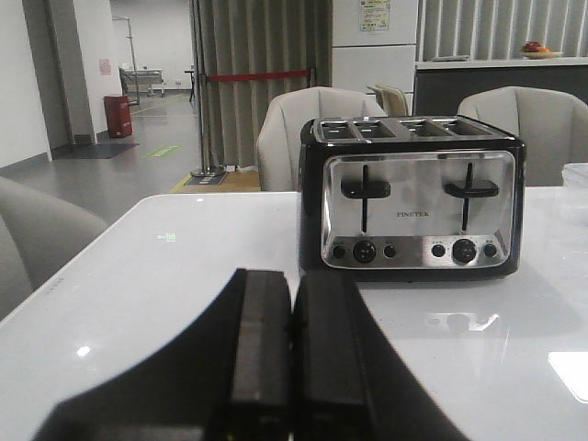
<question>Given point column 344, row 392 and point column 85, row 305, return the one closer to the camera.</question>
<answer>Point column 344, row 392.</answer>
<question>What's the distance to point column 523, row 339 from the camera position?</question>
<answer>About 444 mm.</answer>
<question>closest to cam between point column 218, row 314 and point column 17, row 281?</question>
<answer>Point column 218, row 314.</answer>
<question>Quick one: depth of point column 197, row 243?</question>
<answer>About 701 mm.</answer>
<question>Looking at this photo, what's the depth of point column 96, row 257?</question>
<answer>About 663 mm.</answer>
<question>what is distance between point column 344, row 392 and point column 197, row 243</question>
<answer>About 651 mm.</answer>
